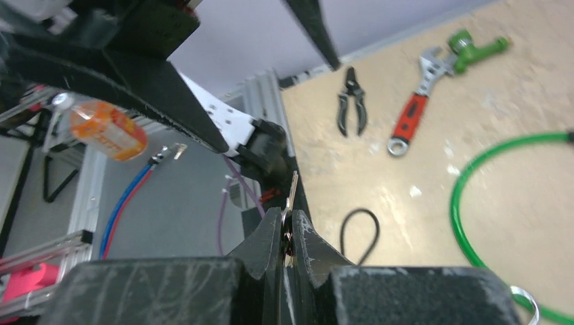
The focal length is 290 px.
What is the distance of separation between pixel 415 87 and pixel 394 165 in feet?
0.578

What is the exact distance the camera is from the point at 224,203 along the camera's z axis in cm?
58.9

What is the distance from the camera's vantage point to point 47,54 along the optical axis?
0.134m

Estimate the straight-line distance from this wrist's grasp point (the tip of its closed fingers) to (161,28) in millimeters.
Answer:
135

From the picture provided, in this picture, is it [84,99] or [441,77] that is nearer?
[441,77]

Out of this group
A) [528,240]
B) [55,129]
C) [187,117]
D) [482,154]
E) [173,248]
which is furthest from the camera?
[55,129]

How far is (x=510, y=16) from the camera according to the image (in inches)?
22.56

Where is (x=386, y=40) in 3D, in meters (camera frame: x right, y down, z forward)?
(0.218, -0.290, 0.675)

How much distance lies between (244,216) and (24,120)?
4.565 feet

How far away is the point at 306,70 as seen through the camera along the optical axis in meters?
0.727

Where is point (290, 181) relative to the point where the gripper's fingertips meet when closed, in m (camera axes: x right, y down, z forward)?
(-0.003, 0.003, 0.410)

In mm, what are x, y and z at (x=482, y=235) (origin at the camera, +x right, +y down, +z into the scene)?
(273, 100, 418)

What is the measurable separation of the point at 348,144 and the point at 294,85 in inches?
9.34

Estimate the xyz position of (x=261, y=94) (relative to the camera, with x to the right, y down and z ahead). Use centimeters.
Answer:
(-7.4, -17.2, 70.3)

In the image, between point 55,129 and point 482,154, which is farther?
point 55,129

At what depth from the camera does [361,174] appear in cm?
52.7

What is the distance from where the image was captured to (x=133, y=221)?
0.652 meters

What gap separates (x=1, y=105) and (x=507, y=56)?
1.732m

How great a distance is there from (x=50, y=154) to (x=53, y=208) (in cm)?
136.3

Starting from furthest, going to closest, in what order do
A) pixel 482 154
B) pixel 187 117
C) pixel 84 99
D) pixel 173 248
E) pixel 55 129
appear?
pixel 55 129 > pixel 84 99 > pixel 173 248 > pixel 482 154 > pixel 187 117

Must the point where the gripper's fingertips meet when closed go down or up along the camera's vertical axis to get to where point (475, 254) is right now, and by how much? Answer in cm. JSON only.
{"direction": "down", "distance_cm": 9.6}

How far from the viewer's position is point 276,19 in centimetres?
62.4

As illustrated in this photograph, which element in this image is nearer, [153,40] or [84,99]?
[153,40]

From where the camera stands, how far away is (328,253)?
0.284 ft

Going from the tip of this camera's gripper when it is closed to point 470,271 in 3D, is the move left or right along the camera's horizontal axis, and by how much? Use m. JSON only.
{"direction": "right", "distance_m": 0.022}

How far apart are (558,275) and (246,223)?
46.2cm

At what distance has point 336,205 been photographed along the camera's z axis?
0.516 meters
